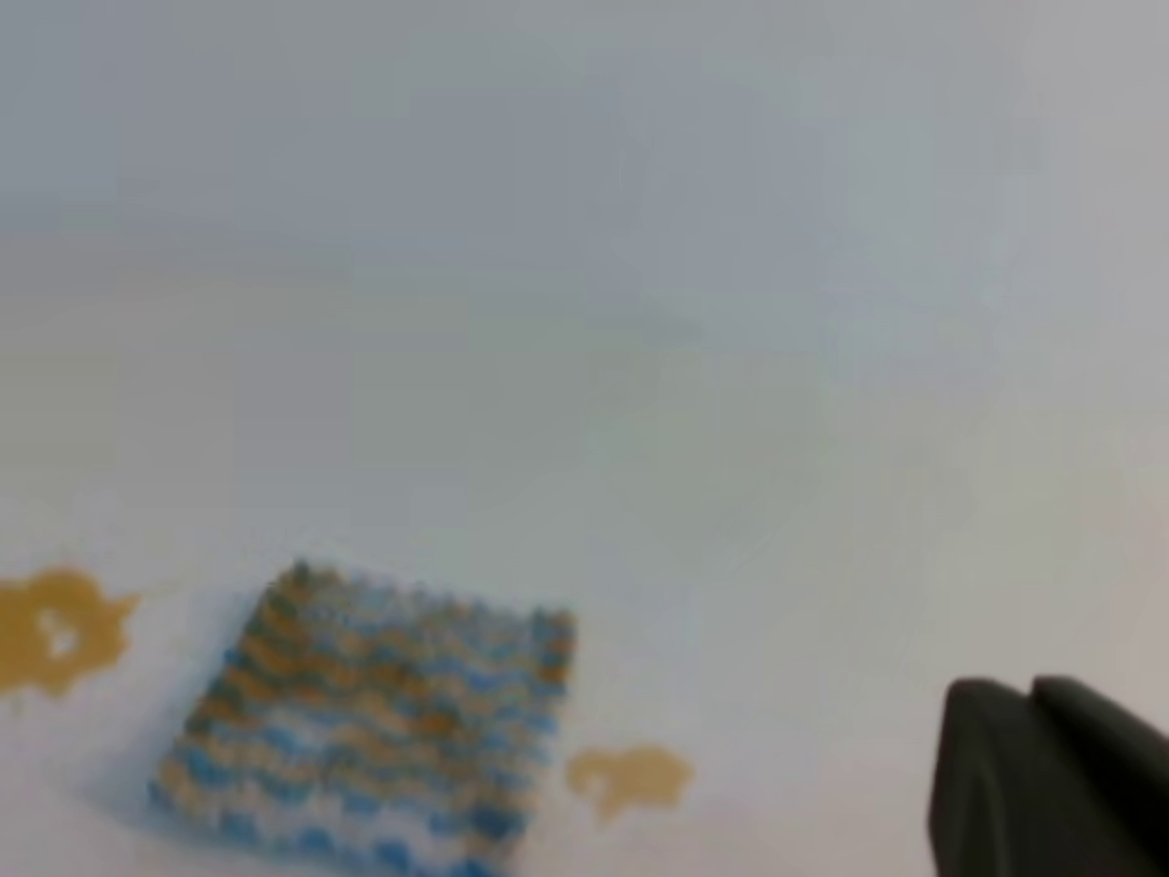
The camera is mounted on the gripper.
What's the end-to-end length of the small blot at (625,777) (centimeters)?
3.8 centimeters

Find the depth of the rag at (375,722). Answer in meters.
0.337 meters

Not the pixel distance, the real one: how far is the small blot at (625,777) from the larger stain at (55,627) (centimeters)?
18.6 centimeters

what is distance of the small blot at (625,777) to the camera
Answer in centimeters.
34.2 centimeters

